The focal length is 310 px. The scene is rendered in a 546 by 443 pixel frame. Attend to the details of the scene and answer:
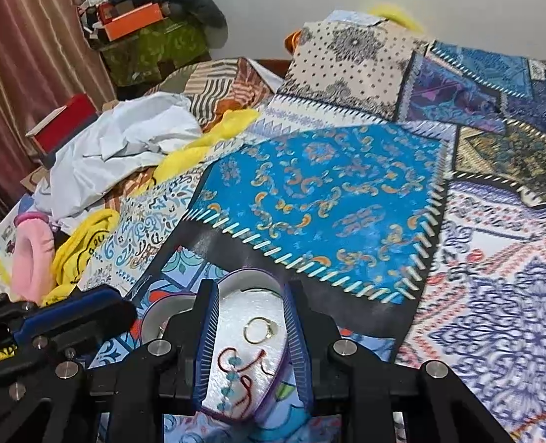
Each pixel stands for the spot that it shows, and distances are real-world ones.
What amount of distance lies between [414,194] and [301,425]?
8.24 inches

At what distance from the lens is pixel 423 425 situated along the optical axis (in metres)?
0.056

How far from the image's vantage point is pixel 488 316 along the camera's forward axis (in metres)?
0.149

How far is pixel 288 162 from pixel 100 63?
64.99 inches

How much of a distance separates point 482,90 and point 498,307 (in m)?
0.514

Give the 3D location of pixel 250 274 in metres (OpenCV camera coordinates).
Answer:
(-0.015, 0.035, 0.202)

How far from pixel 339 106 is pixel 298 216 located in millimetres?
302

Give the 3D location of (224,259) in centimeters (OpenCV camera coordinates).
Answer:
(-3.8, 3.0, 24.0)

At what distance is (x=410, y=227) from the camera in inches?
9.12

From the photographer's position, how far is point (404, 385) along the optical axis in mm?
66

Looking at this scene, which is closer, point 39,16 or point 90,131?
point 90,131

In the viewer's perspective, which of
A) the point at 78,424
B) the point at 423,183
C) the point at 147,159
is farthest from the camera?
the point at 147,159

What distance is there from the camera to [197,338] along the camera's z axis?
0.265ft

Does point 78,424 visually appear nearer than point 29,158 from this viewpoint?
Yes

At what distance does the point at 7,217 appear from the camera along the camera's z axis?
0.676m

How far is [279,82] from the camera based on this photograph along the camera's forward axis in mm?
880

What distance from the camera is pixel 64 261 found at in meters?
0.474
